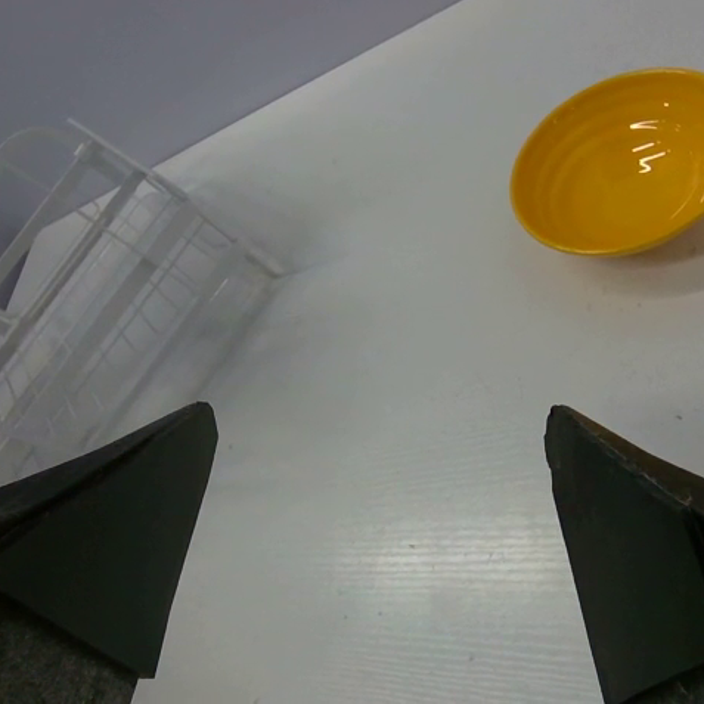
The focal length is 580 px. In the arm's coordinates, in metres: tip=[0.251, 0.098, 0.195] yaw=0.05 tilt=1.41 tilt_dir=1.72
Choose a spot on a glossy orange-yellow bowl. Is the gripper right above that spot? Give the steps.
Glossy orange-yellow bowl: at (632, 140)
Spot straight below the gripper: (591, 543)
Error right in the picture ≈ 0.068 m
Error up in the picture ≈ 0.229 m
Picture right, in the arm's axes = (cos(yaw), sin(yaw)) = (cos(0.05), sin(0.05)) = (0.999, 0.050)
Picture up, in the arm's axes = (-sin(yaw), cos(yaw)) = (-0.050, 0.999)
Move = error right × picture right + error up × picture up = 0.068 × (0.999, 0.050) + 0.229 × (-0.050, 0.999) = (0.056, 0.232) m
Target = tip + move = (0.251, 0.098) + (0.056, 0.232) = (0.307, 0.330) m
Distance to move = √(0.056² + 0.232²) = 0.239 m
Lined up (within 0.02 m)? 0.239 ≥ 0.02, so no
